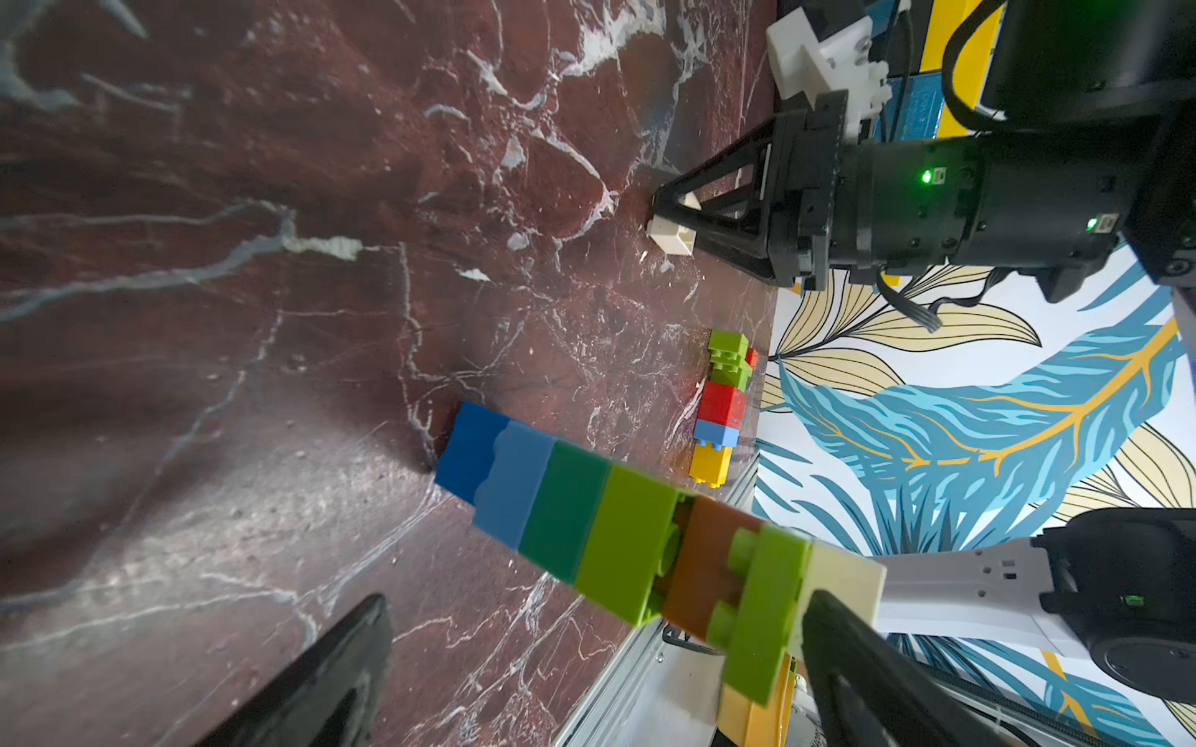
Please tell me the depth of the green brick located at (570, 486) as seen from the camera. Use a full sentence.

The depth of the green brick located at (570, 486) is 115 mm.

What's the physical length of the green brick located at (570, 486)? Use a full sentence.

At its longest, the green brick located at (570, 486) measures roughly 32 mm.

